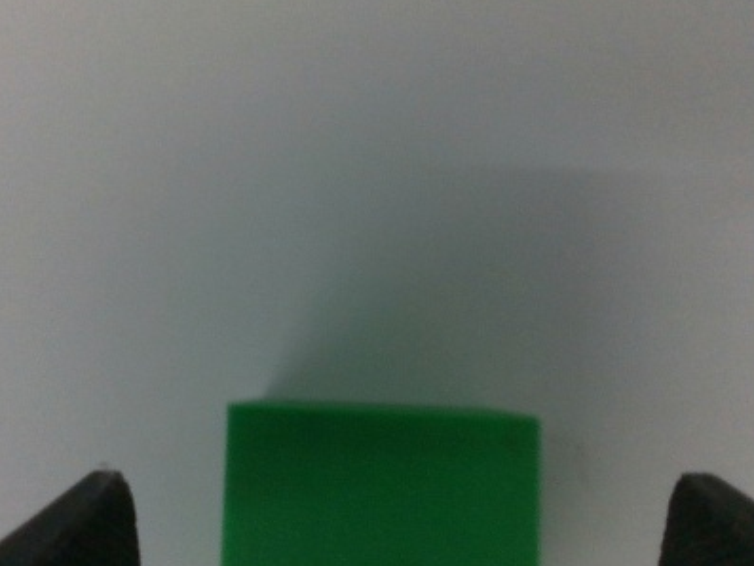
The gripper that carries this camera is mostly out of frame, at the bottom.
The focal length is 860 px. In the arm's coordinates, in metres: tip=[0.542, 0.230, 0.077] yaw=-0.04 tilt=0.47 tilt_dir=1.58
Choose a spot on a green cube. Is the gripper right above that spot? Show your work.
Green cube: pixel (380, 525)
Going straight down, the gripper lands at: (393, 523)
Error right in the picture ≈ -0.002 m
Error up in the picture ≈ 0.000 m
Picture right, in the arm's axes = (cos(yaw), sin(yaw)) = (cos(-0.04), sin(-0.04)) = (0.999, -0.040)
Picture up, in the arm's axes = (-sin(yaw), cos(yaw)) = (0.040, 0.999)
Move = error right × picture right + error up × picture up = -0.002 × (0.999, -0.040) + 0.000 × (0.040, 0.999) = (-0.002, 0.000) m
New position = tip + move = (0.542, 0.230) + (-0.002, 0.000) = (0.540, 0.230) m
Length of the move = √((-0.002)² + 0.000²) = 0.002 m
Lined up (within 0.02 m)? 0.002 < 0.02, so yes
